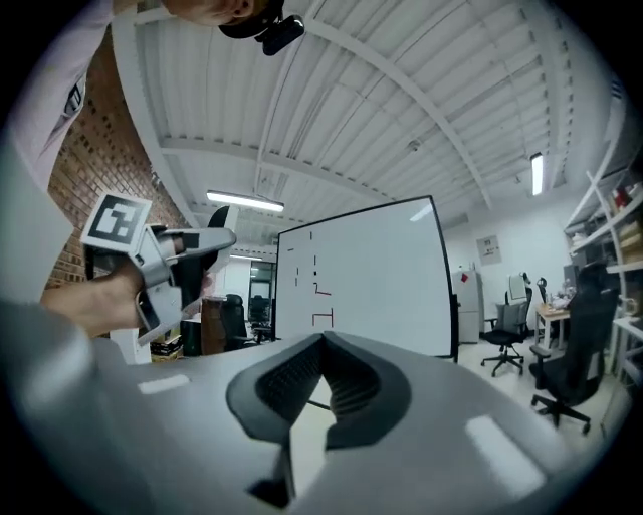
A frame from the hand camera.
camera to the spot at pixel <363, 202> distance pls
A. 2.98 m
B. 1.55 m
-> A.
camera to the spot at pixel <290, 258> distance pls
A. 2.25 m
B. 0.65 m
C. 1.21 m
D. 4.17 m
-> C.
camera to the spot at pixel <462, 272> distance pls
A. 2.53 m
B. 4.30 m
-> A.
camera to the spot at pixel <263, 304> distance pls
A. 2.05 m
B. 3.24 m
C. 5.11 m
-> C.
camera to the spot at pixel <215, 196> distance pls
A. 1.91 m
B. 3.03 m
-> A.
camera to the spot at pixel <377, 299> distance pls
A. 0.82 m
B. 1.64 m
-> A.
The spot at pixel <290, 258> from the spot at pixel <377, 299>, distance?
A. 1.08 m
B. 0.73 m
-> B.
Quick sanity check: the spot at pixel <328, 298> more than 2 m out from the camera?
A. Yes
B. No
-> B.
